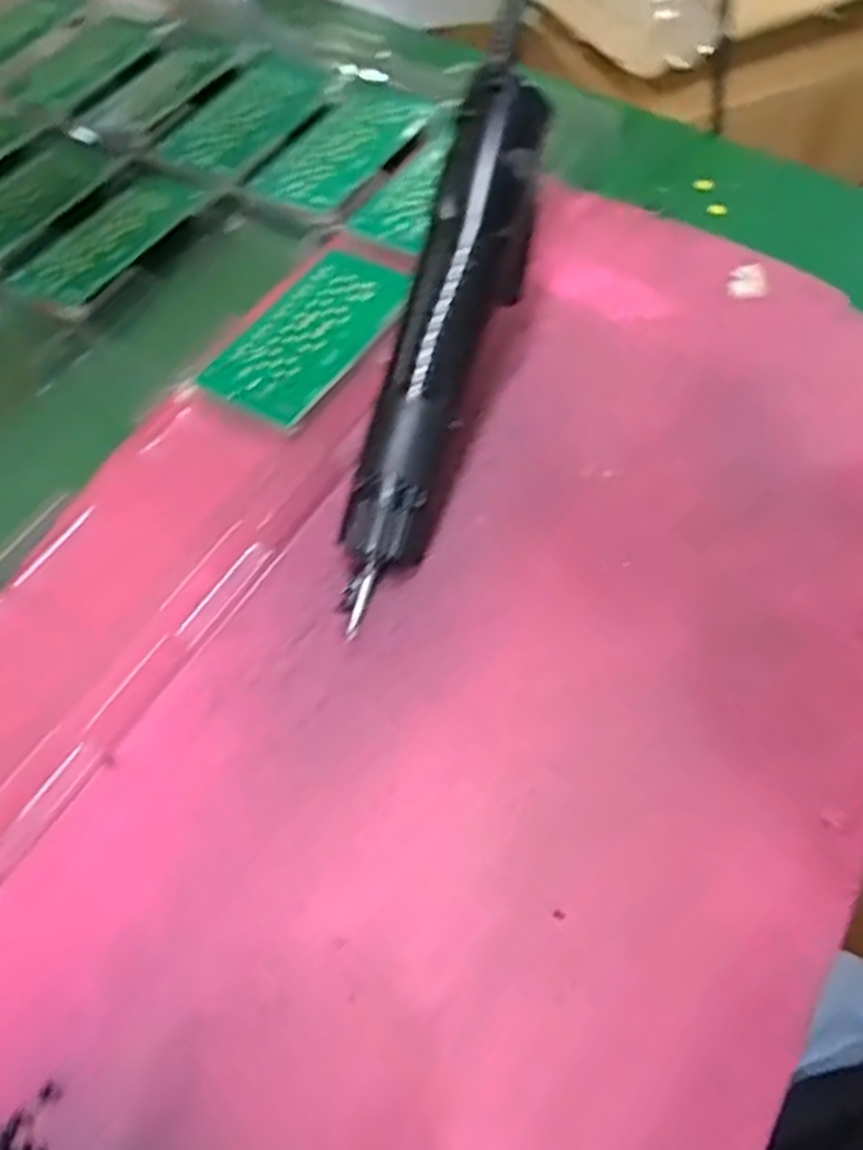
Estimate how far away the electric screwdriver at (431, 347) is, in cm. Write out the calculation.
Edges: (515, 71), (352, 632)
Actual size parallel to the image plane ≈ 23.2 cm
Size in the image = sqrt((515 - 352)^2 + (632 - 71)^2) = 584 px
Focal length ≈ 800 px
Distance = focal length * actual size / size in the image = 800 * 23.2 / 584 = 31.8 cm
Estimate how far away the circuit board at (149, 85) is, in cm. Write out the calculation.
Edges: (99, 133), (220, 44)
Actual size parallel to the image plane ≈ 9.2 cm
Size in the image = sqrt((220 - 99)^2 + (133 - 44)^2) = 150 px
Distance = focal length * actual size / size in the image = 800 * 9.2 / 150 = 49.1 cm
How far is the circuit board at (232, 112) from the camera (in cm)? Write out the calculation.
Edges: (187, 168), (309, 67)
Actual size parallel to the image plane ≈ 9.2 cm
Size in the image = sqrt((309 - 187)^2 + (168 - 67)^2) = 158 px
Distance = focal length * actual size / size in the image = 800 * 9.2 / 158 = 46.6 cm
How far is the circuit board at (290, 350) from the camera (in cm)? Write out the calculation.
Edges: (382, 264), (238, 409)
Actual size parallel to the image plane ≈ 9.6 cm
Size in the image = sqrt((382 - 238)^2 + (409 - 264)^2) = 204 px
Distance = focal length * actual size / size in the image = 800 * 9.6 / 204 = 37.6 cm
